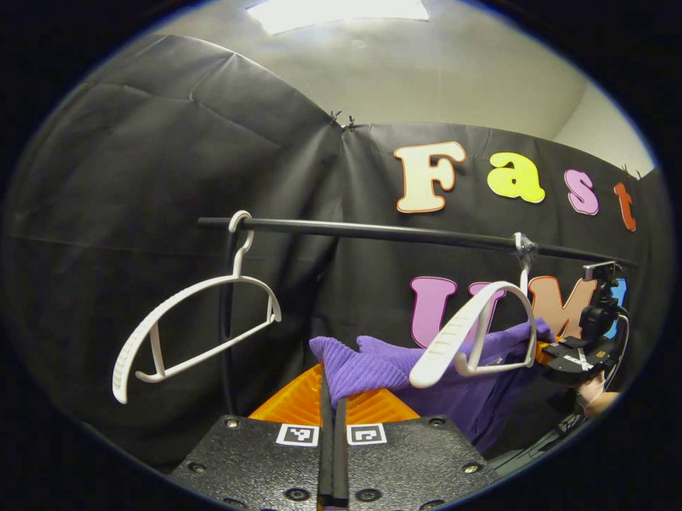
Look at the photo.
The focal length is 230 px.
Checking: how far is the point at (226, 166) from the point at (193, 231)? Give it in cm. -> About 20.5 centimetres.
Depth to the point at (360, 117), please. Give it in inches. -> I'd say 41.8 inches.
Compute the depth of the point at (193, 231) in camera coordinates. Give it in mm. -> Looks like 414 millimetres.
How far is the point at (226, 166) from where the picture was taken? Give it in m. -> That's 0.473 metres.
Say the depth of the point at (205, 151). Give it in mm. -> Roughly 410 millimetres from the viewpoint.
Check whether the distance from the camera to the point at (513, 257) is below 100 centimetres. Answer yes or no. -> Yes
